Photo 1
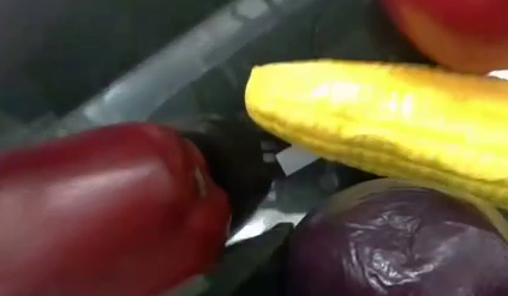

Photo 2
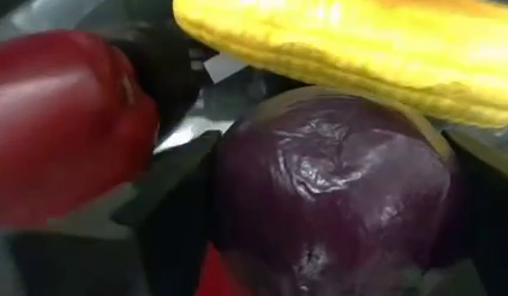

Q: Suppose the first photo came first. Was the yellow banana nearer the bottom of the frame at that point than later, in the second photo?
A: Yes.
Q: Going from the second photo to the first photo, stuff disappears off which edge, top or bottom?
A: Bottom.
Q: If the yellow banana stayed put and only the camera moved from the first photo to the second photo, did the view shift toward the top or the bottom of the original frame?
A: The bottom.
